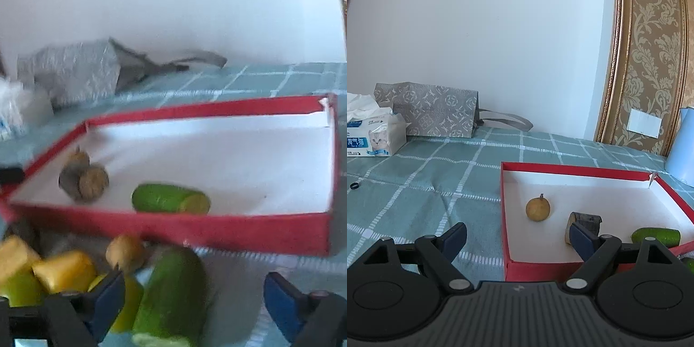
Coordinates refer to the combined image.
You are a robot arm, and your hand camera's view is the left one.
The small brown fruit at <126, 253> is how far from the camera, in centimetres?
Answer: It's roughly 21.7 cm from the lens.
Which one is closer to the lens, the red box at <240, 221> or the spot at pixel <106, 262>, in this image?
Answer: The red box at <240, 221> is the nearer one.
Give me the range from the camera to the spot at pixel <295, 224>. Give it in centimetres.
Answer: I'd say 18.2 cm.
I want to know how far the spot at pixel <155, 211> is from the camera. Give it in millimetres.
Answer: It's roughly 239 mm from the lens.
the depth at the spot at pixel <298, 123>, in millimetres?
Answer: The camera is 337 mm from the spot at pixel <298, 123>.
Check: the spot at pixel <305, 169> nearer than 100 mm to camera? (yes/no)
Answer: No.
